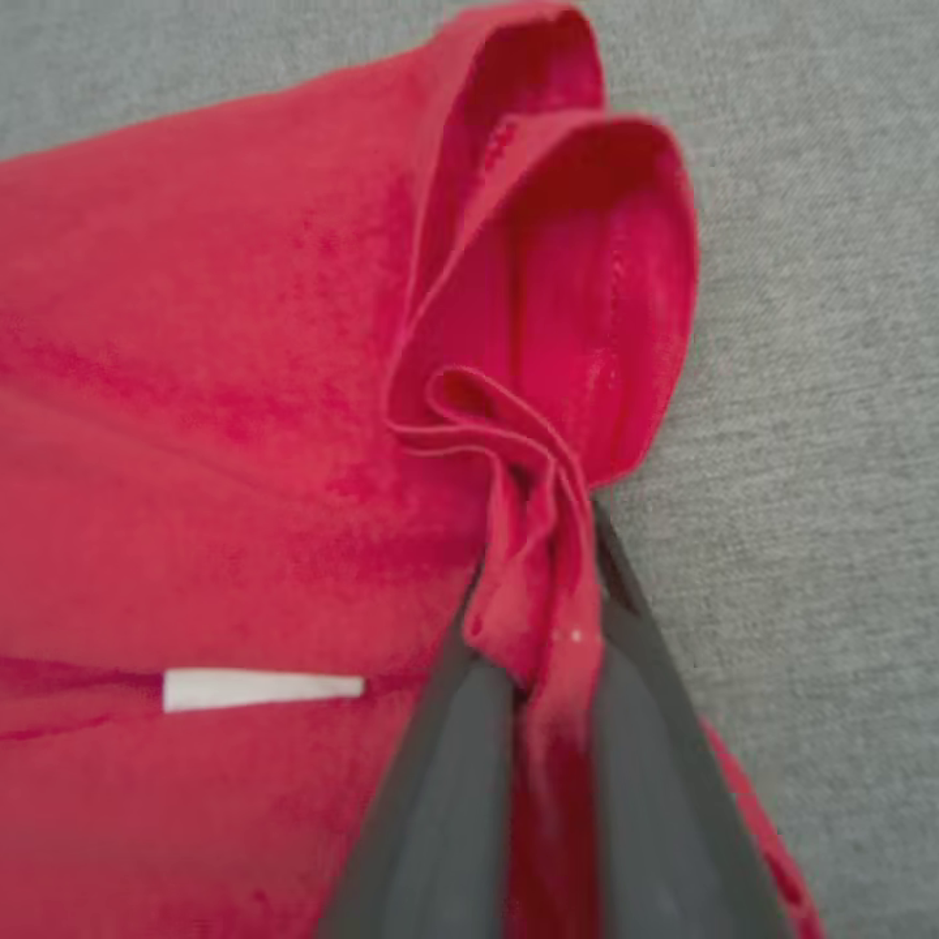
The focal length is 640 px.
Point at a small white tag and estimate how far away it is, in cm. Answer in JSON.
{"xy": [260, 687], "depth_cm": 8.8}
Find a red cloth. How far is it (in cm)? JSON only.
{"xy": [84, 457], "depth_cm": 9.5}
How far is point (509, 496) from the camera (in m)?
0.084
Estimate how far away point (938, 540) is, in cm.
9.2
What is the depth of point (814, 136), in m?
0.112
